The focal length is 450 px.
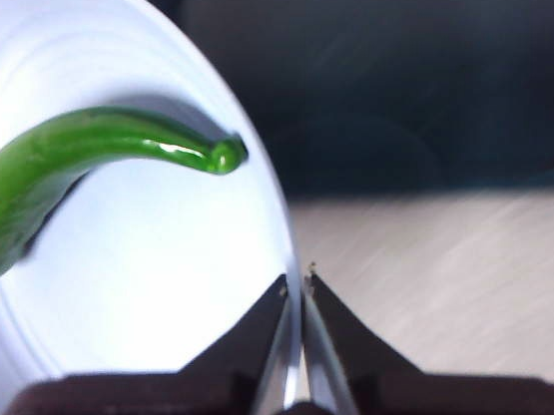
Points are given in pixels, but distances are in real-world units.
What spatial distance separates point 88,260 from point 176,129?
0.264ft

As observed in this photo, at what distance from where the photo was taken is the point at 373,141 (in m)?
0.24

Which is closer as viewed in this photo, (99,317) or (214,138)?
(214,138)

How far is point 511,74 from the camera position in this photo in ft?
0.67

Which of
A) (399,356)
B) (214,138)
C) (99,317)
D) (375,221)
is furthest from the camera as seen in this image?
(375,221)

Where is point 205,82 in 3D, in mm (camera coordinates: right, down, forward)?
(-21, -37, 132)

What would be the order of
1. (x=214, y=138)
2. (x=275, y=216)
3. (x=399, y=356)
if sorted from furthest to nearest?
(x=214, y=138)
(x=275, y=216)
(x=399, y=356)

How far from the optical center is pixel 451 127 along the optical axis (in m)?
0.22

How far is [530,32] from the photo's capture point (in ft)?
0.65

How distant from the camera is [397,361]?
8.3cm

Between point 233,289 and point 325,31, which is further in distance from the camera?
point 325,31

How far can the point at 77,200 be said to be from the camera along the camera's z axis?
186 millimetres

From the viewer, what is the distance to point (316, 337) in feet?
0.33

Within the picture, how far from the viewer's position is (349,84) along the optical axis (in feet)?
0.79

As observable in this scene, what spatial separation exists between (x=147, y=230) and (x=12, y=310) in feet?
0.29

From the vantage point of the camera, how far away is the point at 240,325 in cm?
9.8

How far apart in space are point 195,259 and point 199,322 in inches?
0.94

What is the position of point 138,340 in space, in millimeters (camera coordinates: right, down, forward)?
(-55, 53, 184)

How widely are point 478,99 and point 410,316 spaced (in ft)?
0.37

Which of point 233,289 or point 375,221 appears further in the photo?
point 375,221

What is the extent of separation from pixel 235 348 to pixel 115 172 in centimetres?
10.8

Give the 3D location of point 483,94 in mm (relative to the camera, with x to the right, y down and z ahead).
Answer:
(98, -54, 209)

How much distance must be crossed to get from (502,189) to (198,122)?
0.477ft
